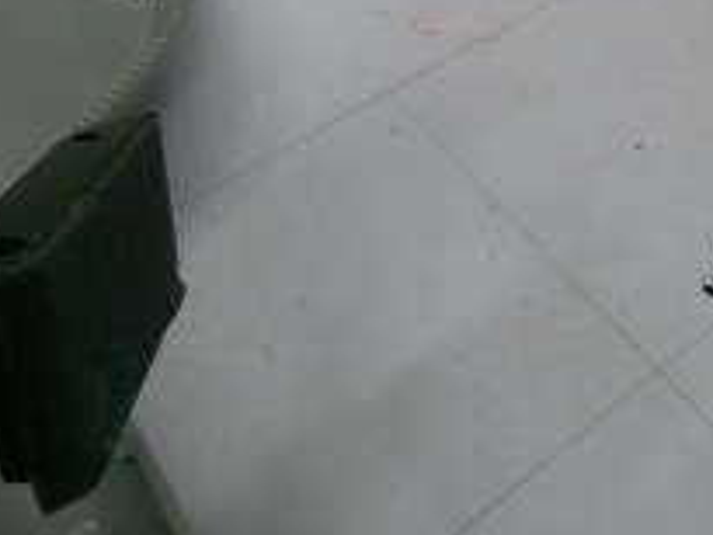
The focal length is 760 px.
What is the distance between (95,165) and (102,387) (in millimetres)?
26

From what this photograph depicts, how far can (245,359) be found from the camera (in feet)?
0.52

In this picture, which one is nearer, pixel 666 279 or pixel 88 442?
pixel 88 442

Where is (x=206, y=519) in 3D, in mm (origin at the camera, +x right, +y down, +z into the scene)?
(-27, 46, 142)

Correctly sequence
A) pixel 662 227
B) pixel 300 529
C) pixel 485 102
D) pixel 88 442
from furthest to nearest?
pixel 485 102 → pixel 662 227 → pixel 300 529 → pixel 88 442

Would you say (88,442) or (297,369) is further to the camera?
(297,369)

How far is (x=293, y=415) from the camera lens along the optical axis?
0.494 feet

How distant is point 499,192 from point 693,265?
0.150ft

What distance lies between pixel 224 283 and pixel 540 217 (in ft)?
0.24

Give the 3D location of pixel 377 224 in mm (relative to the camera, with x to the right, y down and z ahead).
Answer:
(5, -10, 171)

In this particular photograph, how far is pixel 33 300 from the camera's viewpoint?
0.07m

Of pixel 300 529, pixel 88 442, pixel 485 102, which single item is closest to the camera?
pixel 88 442

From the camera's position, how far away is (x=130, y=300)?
9.3cm

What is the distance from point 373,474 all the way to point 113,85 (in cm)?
12.0

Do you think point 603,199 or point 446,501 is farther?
point 603,199

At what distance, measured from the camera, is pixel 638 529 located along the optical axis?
13.5 centimetres

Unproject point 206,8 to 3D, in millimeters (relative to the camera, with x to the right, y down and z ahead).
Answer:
(-41, -72, 209)

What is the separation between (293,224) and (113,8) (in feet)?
0.29

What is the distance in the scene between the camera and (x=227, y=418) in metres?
0.15

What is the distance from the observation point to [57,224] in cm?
7.9

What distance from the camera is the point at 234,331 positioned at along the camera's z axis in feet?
0.53

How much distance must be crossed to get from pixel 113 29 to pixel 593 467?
16.3cm

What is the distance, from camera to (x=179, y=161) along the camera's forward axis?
183 mm
